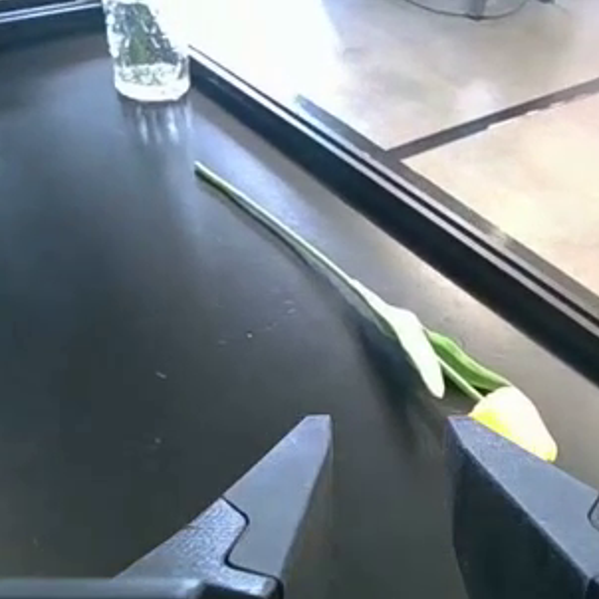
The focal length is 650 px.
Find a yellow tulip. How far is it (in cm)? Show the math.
Position in the image: (506, 411)
Edge pixels: (485, 398), (552, 437)
Size in pixels = √((552 - 485)² + (437 - 398)²) = 78 px
True size ≈ 3.6 cm
Distance from the camera = focal length × true size / size in pixels = 650 × 3.6 / 78 = 30.0 cm
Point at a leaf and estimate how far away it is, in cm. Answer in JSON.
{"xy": [475, 373], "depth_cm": 35.0}
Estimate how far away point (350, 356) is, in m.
0.365
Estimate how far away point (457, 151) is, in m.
2.218
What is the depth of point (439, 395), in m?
0.317
